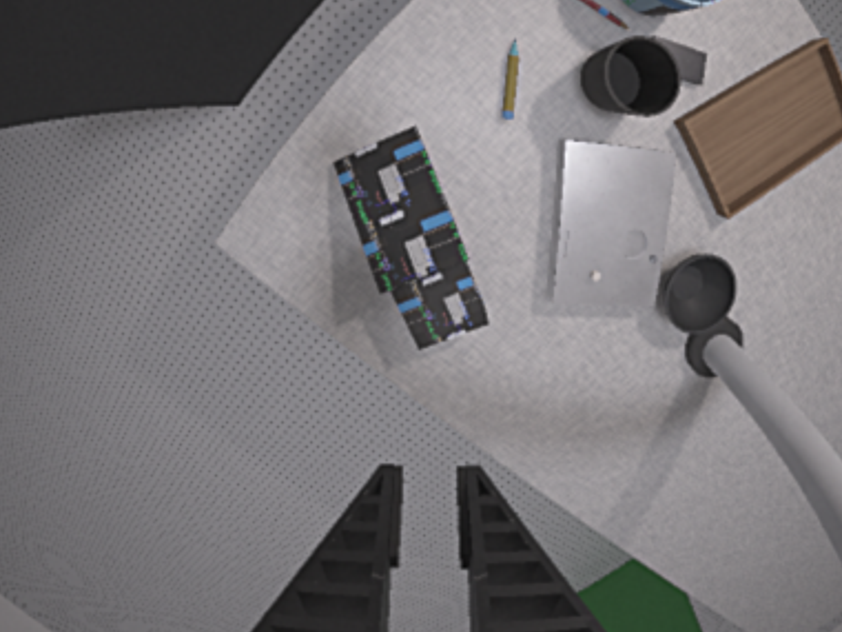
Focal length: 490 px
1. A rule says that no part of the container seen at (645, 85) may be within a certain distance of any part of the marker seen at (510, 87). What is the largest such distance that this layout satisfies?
6.9 centimeters
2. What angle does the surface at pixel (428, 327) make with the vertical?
90°
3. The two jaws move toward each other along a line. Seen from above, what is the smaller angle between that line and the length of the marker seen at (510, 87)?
86°
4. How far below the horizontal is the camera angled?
66°
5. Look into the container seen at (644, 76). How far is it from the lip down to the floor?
9.0 centimeters
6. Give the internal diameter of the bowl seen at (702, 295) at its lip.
9.6 centimeters
